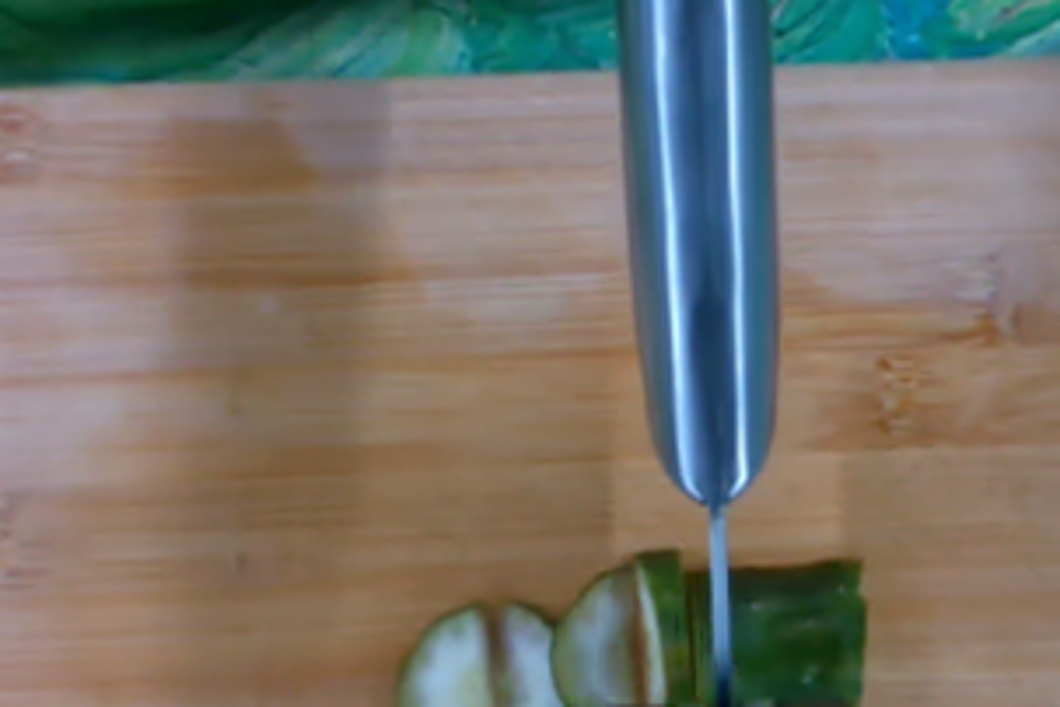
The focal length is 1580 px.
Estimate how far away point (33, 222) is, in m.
0.313
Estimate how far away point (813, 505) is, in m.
0.317
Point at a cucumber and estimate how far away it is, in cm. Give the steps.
Pixel: (474, 691)
Edges: (398, 705), (549, 678)
Apparent span = sqrt((549 - 398)^2 + (705 - 678)^2) = 153 px
Real span ≈ 3.0 cm
Distance = focal length * real span / apparent span = 1580 * 3.0 / 153 = 31.0 cm
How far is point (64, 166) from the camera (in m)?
0.313
